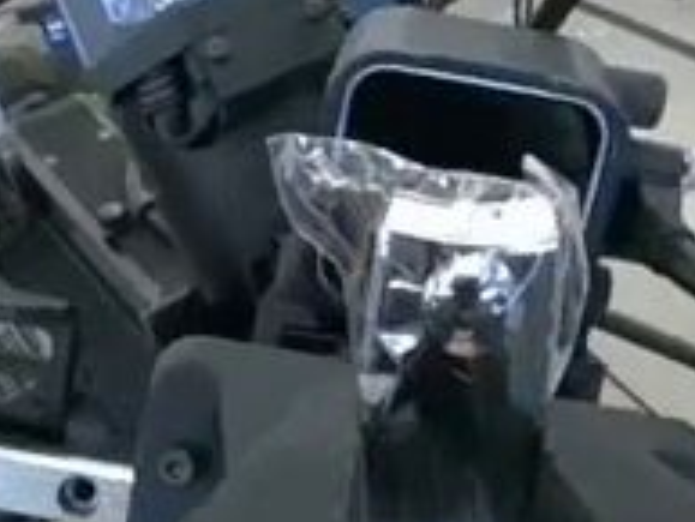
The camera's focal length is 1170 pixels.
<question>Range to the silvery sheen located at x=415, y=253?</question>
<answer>approximately 9.5 centimeters</answer>
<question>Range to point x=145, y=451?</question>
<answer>approximately 17.2 centimeters</answer>
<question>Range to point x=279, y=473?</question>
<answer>approximately 8.5 centimeters</answer>
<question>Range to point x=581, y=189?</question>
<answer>approximately 19.7 centimeters</answer>
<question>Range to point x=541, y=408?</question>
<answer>approximately 10.0 centimeters</answer>
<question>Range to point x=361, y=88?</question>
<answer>approximately 19.8 centimeters</answer>
